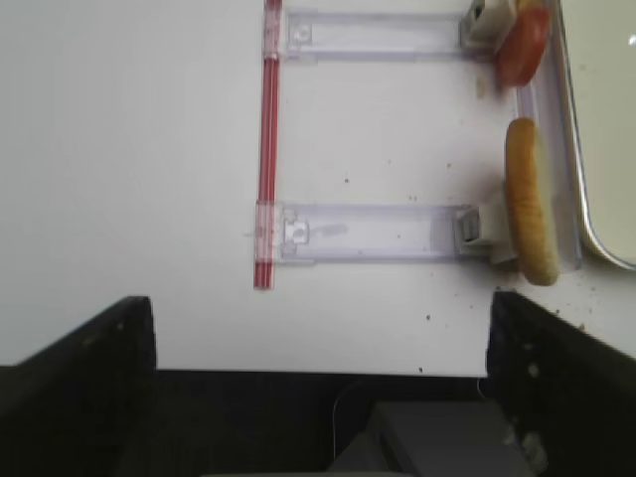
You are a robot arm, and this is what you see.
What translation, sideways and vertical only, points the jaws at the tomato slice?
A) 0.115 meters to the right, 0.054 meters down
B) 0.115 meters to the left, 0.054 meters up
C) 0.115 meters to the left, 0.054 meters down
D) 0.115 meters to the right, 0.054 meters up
D)
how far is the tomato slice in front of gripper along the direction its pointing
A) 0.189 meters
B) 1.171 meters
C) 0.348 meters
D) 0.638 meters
A)
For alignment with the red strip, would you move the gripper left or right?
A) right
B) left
B)
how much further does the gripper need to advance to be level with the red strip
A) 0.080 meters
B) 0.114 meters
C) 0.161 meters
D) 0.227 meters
C)
